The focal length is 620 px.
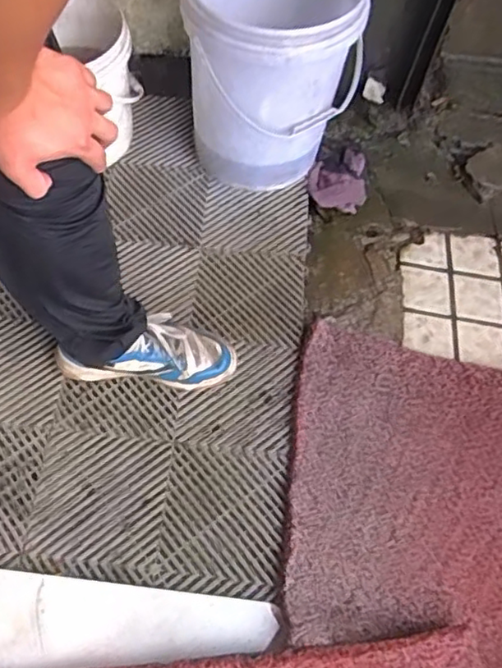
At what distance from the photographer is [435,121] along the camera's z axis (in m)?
1.528

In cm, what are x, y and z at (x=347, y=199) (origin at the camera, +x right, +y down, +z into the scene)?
(19.1, -27.3, 132.6)

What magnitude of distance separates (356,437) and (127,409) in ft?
1.269

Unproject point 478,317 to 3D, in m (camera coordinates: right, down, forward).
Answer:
(0.450, -0.029, 1.310)

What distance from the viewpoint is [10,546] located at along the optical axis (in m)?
0.889

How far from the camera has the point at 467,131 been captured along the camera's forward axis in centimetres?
156.2

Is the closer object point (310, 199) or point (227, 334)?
point (227, 334)

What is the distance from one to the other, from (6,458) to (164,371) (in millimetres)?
293

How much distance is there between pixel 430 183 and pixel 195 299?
652mm

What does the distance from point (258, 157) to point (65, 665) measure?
92.6 centimetres

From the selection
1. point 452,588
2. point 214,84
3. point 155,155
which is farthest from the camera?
point 155,155

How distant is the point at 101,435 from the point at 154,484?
121mm

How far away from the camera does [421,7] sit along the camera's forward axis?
1.344 meters

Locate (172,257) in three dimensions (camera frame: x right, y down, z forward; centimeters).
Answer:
(-15.7, -14.8, 122.3)

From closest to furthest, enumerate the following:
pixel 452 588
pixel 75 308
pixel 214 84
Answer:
pixel 75 308 < pixel 452 588 < pixel 214 84

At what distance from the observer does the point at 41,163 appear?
0.586 m

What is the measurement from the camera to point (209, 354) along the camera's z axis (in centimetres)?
104.0

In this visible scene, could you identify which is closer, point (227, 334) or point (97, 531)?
point (97, 531)

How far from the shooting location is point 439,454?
3.593 feet

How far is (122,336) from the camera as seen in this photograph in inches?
36.70

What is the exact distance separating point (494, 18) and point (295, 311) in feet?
2.488

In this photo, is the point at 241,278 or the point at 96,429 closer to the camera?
the point at 96,429

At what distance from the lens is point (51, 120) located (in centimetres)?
56.6
